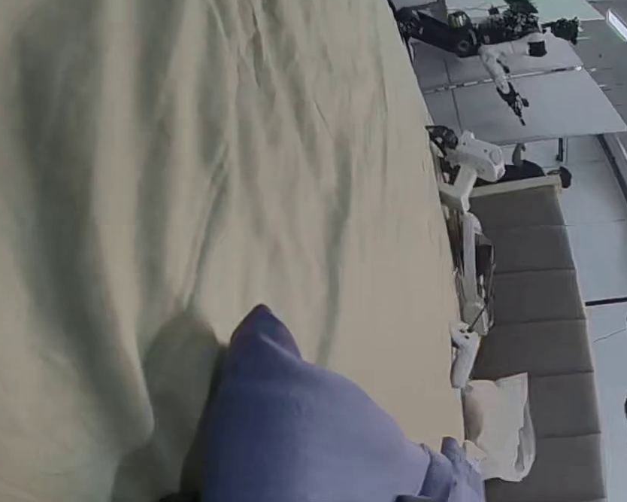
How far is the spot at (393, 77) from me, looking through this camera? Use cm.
Maybe 57.9 cm.
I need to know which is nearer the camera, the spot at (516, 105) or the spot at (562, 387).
The spot at (562, 387), it seems.
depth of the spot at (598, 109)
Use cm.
Roughly 263.1 cm.
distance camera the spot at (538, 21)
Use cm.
The depth is 225.3 cm.
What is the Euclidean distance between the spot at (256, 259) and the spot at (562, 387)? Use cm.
107.9 cm
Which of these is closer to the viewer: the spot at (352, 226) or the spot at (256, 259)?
It looks like the spot at (256, 259) is nearer.
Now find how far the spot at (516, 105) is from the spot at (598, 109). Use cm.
Estimated: 76.4 cm.
